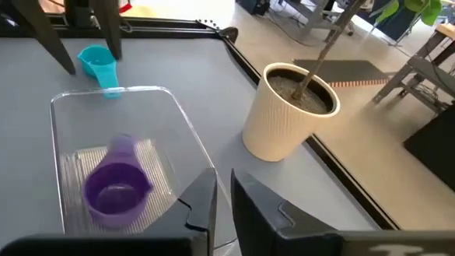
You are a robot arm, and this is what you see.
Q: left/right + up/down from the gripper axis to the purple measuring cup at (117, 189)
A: 12.7 centimetres to the left, 12.2 centimetres down
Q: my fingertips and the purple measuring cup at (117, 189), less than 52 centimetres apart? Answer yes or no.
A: Yes
